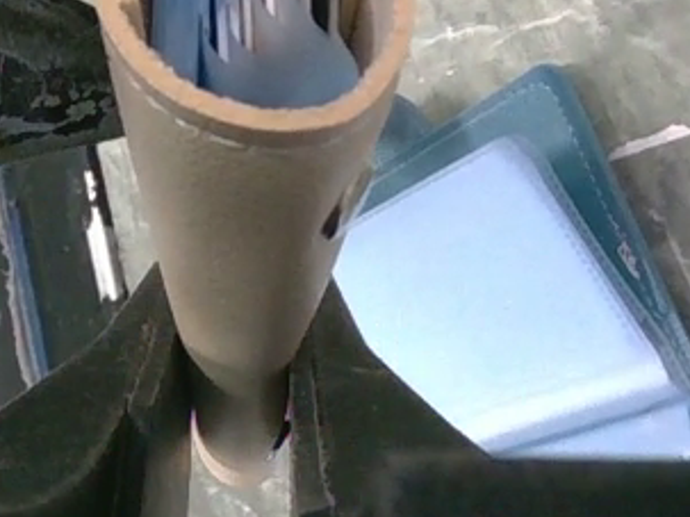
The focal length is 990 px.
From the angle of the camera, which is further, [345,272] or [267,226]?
[345,272]

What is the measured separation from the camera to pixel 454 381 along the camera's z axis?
0.236 m

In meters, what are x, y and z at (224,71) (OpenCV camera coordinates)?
(-0.009, -0.014, 0.075)

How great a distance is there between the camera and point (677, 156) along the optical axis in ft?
0.668

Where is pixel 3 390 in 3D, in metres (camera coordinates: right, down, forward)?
(-0.146, 0.056, 0.419)

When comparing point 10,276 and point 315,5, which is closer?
point 315,5

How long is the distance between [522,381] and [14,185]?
0.827 ft

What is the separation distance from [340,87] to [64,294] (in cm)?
32.5

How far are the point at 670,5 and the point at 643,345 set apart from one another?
6.8 cm

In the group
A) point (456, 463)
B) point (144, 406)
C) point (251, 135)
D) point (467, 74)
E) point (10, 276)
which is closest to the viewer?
point (456, 463)

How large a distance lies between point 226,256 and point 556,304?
140 millimetres

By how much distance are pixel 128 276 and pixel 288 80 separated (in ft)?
0.937

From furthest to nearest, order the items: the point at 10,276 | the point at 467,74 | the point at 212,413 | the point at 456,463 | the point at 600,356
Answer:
the point at 10,276, the point at 467,74, the point at 600,356, the point at 212,413, the point at 456,463

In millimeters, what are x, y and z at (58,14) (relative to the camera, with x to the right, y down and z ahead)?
(-29, -24, 96)

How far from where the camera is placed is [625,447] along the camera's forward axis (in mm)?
212

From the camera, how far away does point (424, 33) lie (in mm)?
243

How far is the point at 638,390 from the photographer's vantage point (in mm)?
208

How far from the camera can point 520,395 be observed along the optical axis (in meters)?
0.226

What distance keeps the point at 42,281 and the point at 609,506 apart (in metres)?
0.381

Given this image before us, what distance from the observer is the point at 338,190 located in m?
0.077

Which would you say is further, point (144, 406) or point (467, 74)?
point (467, 74)

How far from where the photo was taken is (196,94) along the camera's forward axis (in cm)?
6.4

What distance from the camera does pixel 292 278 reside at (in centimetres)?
8.8
